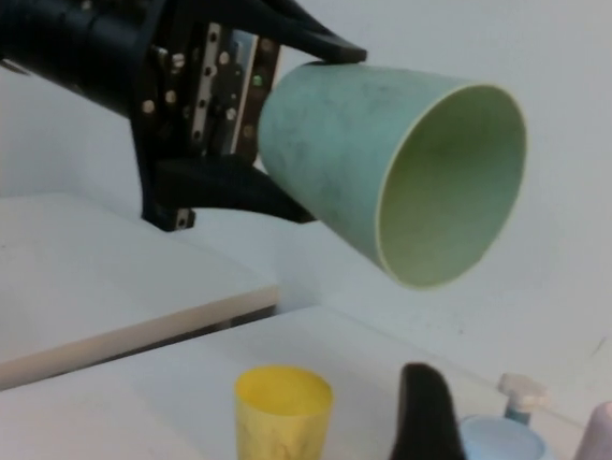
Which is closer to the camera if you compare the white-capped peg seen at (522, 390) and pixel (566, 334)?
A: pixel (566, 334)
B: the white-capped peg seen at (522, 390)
B

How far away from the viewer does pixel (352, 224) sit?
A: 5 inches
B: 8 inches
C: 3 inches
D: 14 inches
B

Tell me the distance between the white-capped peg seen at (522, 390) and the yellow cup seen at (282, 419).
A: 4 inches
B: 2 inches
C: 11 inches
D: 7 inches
D

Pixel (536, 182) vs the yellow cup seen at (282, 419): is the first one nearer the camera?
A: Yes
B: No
B

